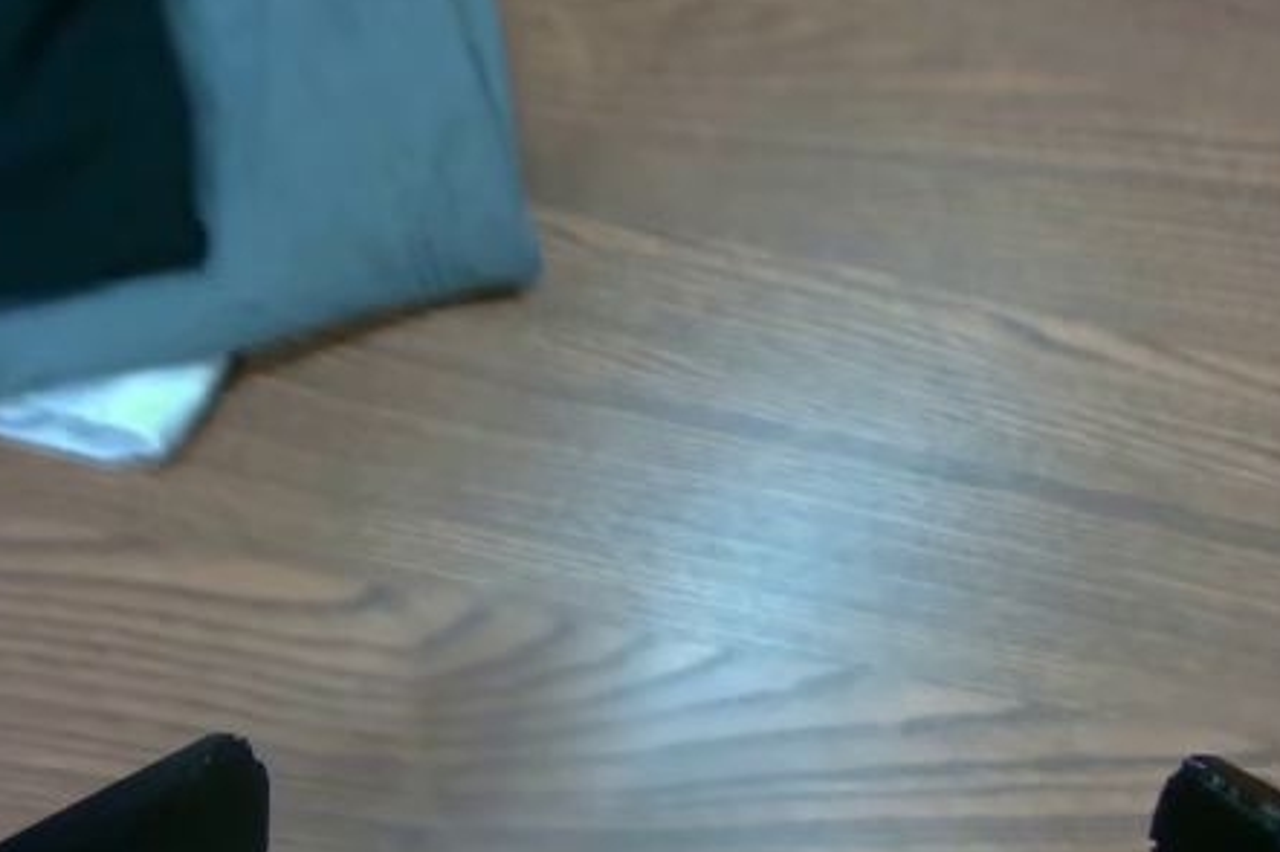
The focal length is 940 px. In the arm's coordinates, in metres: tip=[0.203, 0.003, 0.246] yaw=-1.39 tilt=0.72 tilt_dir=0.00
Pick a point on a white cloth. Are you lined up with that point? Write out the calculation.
White cloth: at (79, 410)
Going straight down, the gripper lands at: (605, 724)
Offset right in the picture ~ -0.179 m
Offset up in the picture ~ 0.099 m
Picture right, in the arm's axes = (cos(yaw), sin(yaw)) = (cos(-1.39), sin(-1.39)) = (0.180, -0.984)
Picture up, in the arm's axes = (-sin(yaw), cos(yaw)) = (0.984, 0.180)
Move = offset right * picture right + offset up * picture up = -0.179 * (0.180, -0.984) + 0.099 * (0.984, 0.180) = (0.065, 0.194) m
Goal = tip + move = (0.203, 0.003) + (0.065, 0.194) = (0.268, 0.197) m
Distance to move = sqrt(0.065**2 + 0.194**2) = 0.205 m
Lined up (within 0.02 m)? 0.205 >= 0.02, so no
